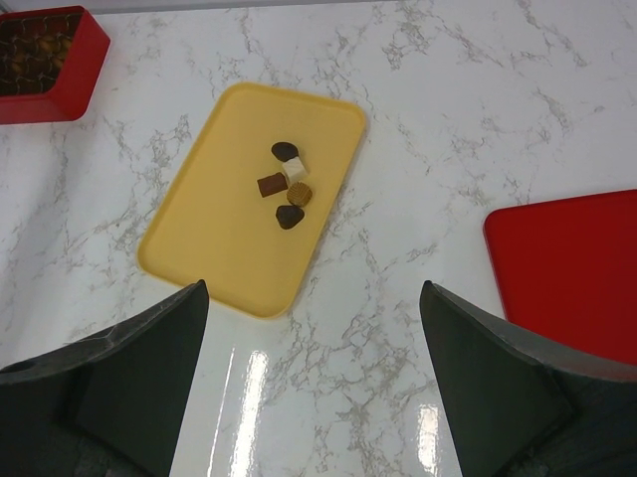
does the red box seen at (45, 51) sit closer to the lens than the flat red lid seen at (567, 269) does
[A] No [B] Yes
[A]
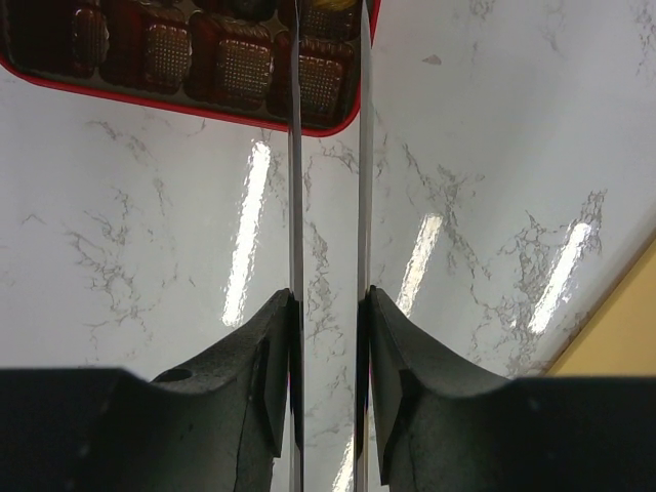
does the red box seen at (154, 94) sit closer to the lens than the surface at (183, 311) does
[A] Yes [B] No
[A]
